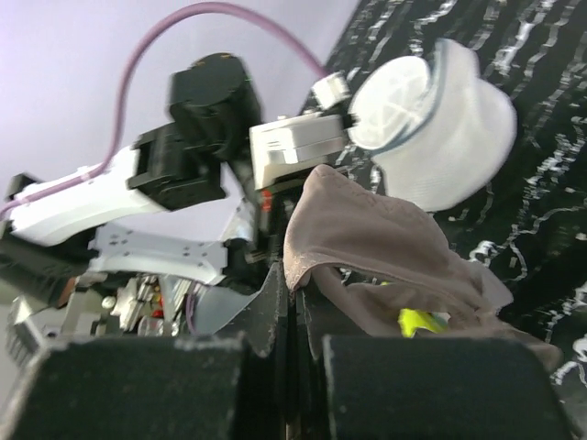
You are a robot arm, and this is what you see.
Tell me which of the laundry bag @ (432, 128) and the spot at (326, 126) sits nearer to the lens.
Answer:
That would be the spot at (326, 126).
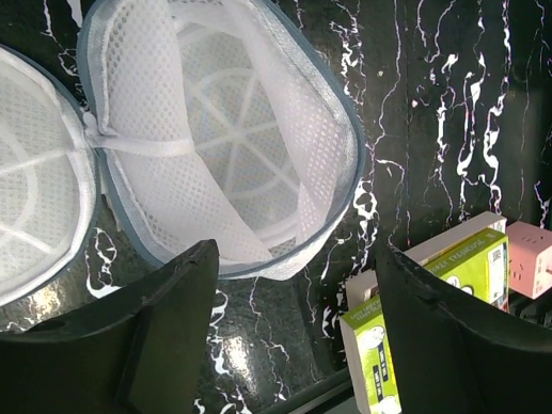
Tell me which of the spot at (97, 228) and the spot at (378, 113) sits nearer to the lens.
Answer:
That would be the spot at (97, 228).
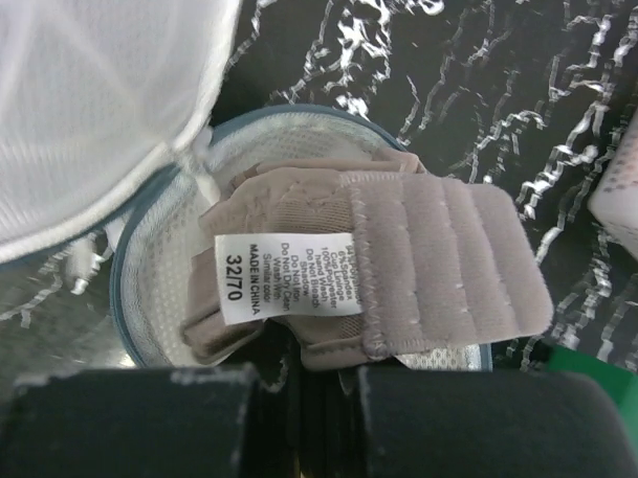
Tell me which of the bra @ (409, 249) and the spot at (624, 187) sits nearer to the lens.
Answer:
That would be the bra @ (409, 249).
